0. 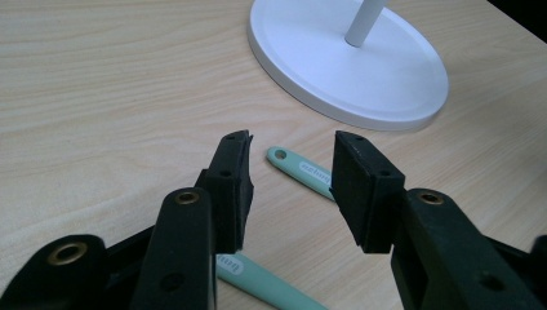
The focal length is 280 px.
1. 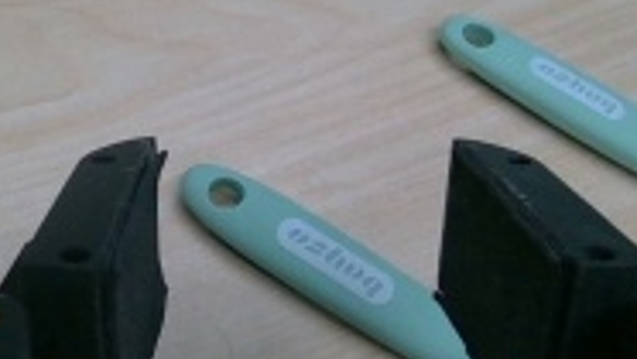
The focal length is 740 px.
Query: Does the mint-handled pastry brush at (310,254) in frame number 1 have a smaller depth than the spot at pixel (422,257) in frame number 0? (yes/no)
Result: no
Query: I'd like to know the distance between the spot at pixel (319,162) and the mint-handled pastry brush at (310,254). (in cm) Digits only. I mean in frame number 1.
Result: 2.7
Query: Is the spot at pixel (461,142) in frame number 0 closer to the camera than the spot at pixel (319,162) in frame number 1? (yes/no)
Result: no
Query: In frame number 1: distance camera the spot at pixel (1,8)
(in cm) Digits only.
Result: 15.9
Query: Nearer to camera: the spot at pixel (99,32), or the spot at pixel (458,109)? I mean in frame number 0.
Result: spot at pixel (99,32)
